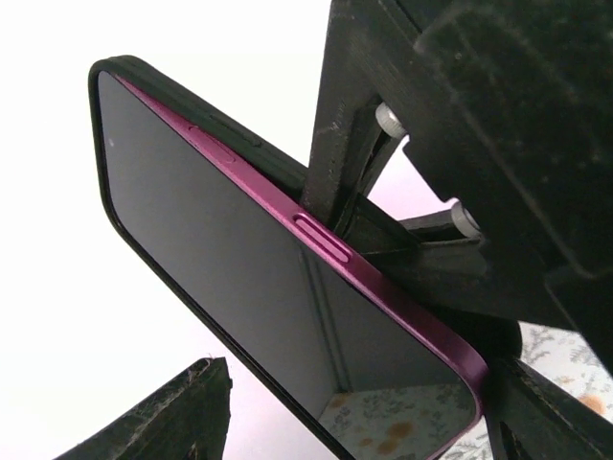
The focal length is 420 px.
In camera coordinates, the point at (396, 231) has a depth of 102 millimetres.
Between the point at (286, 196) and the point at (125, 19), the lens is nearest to the point at (286, 196).
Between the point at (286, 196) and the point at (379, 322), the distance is 38 millimetres.
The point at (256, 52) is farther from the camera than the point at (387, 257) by 318 millimetres.
